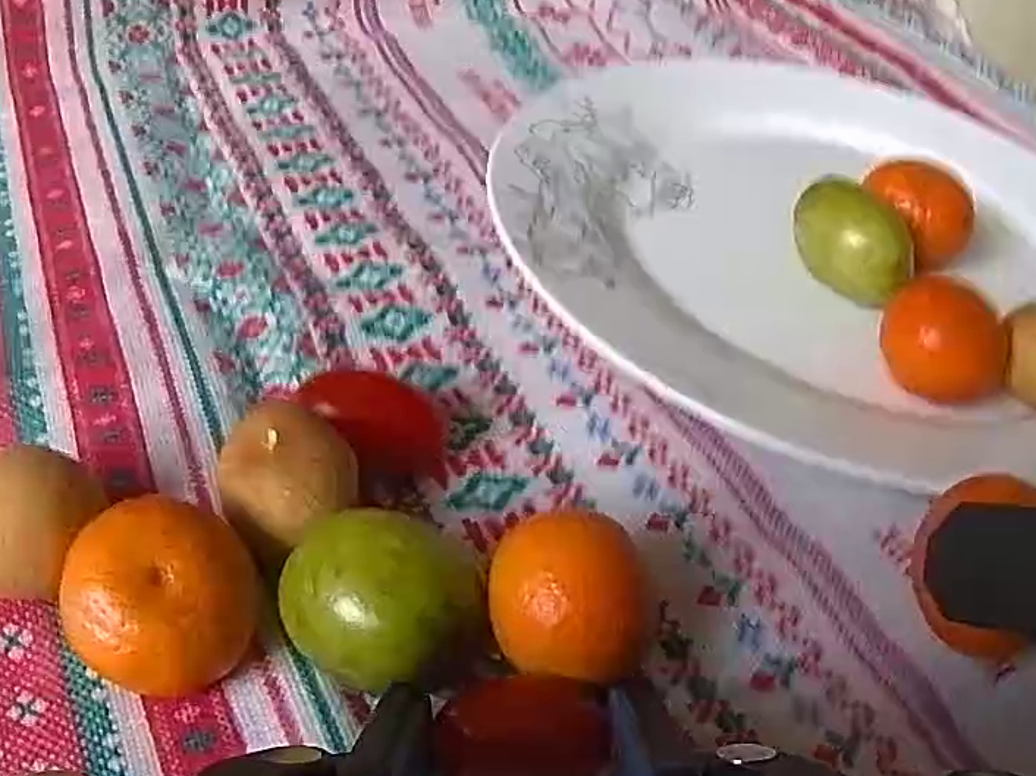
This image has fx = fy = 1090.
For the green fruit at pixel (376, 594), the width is 0.029 m.
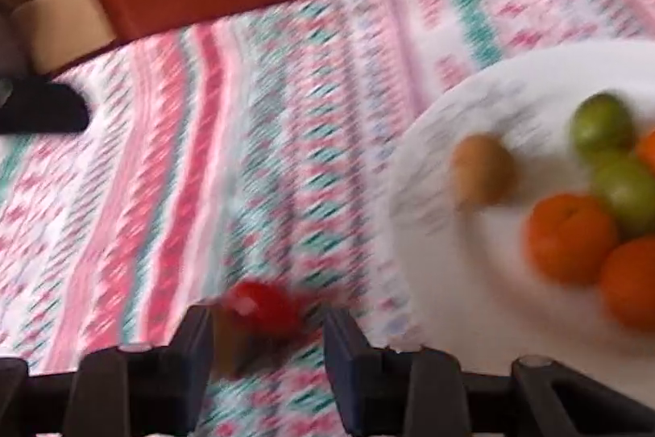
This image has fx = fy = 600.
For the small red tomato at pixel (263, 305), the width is 0.019 m.
